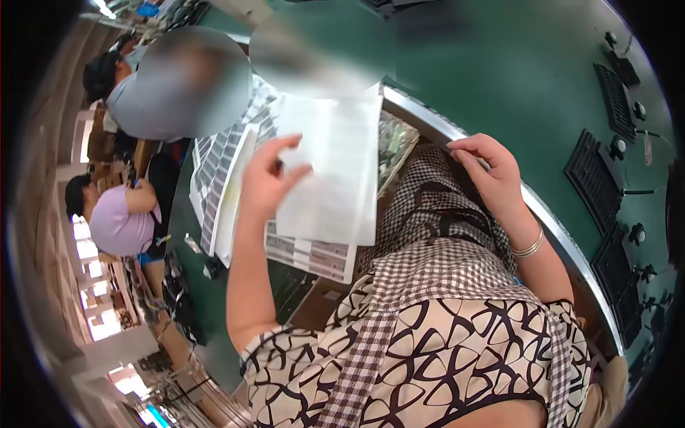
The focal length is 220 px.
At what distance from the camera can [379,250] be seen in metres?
0.475

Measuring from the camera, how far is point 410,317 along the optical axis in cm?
17.4

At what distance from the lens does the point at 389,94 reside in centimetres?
35.5

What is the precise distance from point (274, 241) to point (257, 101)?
320mm

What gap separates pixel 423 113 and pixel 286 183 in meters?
0.256

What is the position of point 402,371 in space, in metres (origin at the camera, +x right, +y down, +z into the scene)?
(0.044, 0.132, 0.146)

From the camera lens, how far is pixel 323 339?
200mm

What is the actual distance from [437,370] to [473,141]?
0.244m

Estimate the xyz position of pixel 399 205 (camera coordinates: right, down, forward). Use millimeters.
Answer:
(120, -20, 517)

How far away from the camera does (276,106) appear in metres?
0.395

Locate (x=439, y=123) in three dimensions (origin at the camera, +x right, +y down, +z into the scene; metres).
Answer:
(0.153, -0.154, 0.328)

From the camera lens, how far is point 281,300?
0.430 metres

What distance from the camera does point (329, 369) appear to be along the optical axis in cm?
15.4

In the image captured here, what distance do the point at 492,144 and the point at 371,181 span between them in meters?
0.189

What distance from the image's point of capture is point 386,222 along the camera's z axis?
507mm

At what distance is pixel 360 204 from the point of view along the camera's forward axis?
345 mm
